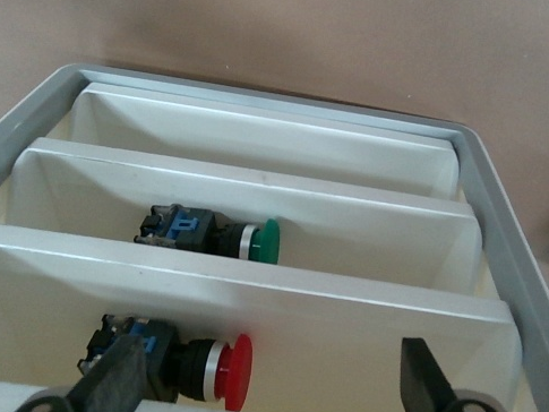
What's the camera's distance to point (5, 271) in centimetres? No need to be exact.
20cm
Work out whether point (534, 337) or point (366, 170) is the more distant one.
point (366, 170)
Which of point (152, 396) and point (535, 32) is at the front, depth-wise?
point (152, 396)
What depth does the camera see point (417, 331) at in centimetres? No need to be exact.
19cm
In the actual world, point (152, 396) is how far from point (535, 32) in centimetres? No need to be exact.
29cm
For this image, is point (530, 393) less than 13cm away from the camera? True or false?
false
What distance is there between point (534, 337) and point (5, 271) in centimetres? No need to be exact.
23cm
